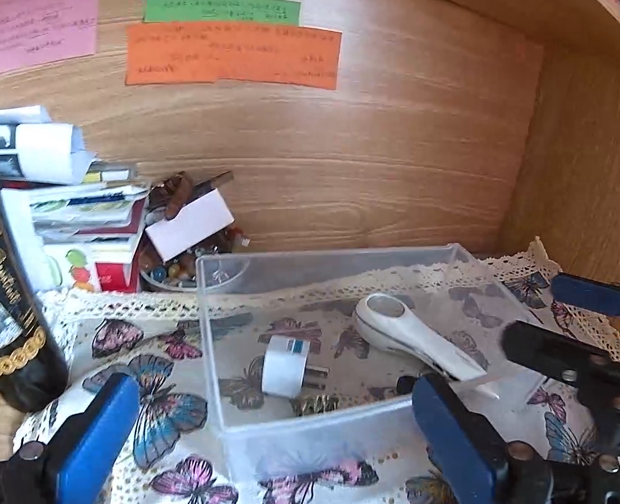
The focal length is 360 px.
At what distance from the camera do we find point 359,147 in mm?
385

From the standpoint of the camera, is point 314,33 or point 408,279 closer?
point 314,33

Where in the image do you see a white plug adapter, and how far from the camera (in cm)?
(285, 367), 23.2 cm

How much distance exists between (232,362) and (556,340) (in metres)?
0.230

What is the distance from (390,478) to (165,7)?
1.373ft

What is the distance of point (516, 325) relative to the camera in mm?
134

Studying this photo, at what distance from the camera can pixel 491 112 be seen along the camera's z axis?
40.7 cm

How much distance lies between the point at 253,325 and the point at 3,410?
238 mm

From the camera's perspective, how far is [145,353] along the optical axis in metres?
0.248

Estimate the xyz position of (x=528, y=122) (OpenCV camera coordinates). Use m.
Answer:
(0.329, -0.197, 0.429)

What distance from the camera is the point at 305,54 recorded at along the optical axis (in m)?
0.313

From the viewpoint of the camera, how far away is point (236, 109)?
322mm

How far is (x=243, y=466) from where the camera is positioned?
168 millimetres

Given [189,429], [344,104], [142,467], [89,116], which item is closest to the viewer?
[142,467]

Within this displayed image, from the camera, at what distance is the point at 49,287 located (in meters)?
0.216

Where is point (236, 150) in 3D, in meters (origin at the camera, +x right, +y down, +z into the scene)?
(-0.073, -0.104, 0.343)

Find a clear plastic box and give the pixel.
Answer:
(218, 356)

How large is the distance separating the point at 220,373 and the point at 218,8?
12.62 inches

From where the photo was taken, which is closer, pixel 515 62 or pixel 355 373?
pixel 355 373
